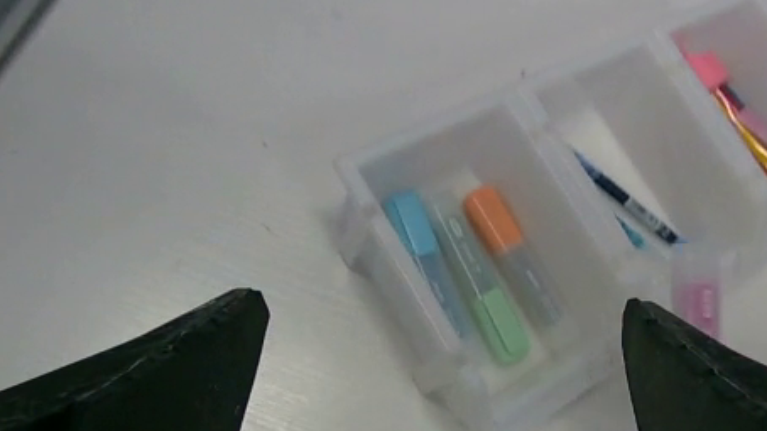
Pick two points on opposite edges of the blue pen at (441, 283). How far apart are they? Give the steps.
Actual size ≈ 10.0 cm
Endpoints: (396, 193), (467, 335)
Apparent size = √((467 - 396)² + (335 - 193)²) = 159 px
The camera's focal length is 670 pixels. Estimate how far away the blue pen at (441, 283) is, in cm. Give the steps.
Distance from the camera = focal length · actual size / apparent size = 670 · 10.0 / 159 = 42.1 cm
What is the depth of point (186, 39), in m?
0.425
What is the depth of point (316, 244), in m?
0.408
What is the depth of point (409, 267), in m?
0.339
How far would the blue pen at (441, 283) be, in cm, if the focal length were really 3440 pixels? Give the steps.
Distance from the camera = focal length · actual size / apparent size = 3440 · 10.0 / 159 = 216.4 cm
